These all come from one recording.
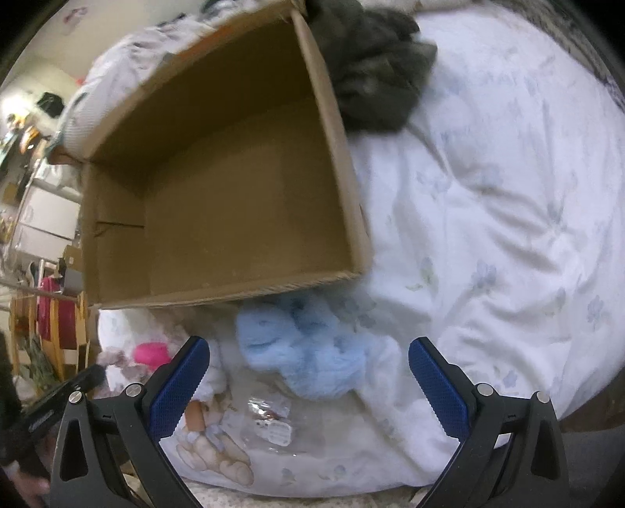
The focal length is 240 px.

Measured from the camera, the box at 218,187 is 8.9 inches away.
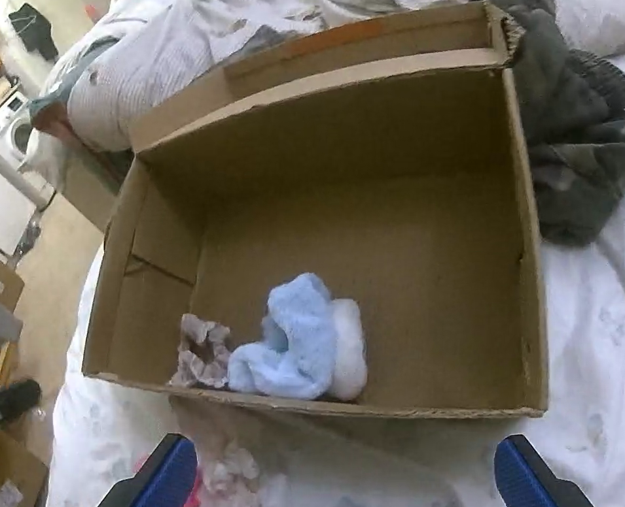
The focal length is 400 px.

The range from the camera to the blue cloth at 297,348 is 9.2 inches.
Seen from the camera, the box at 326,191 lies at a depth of 13.2 inches.
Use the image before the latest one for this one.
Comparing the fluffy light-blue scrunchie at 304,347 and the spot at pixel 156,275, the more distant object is the spot at pixel 156,275.
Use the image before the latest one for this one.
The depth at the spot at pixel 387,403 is 5.8 inches.
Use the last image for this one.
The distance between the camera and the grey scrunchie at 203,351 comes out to 12.1 inches.
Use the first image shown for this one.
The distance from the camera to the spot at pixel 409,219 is 6.8 inches.
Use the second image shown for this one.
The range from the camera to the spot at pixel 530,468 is 3.0 inches.
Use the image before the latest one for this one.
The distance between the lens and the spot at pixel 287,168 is 8.0 inches.
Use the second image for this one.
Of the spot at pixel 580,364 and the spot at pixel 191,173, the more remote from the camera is the spot at pixel 191,173.
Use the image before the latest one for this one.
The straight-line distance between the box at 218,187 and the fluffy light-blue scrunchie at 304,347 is 7.5 inches.
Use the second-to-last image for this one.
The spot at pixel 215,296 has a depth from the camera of 4.7 inches.
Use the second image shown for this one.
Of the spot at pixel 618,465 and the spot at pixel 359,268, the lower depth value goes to the spot at pixel 618,465.
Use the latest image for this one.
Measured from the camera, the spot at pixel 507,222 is 10.1 inches away.
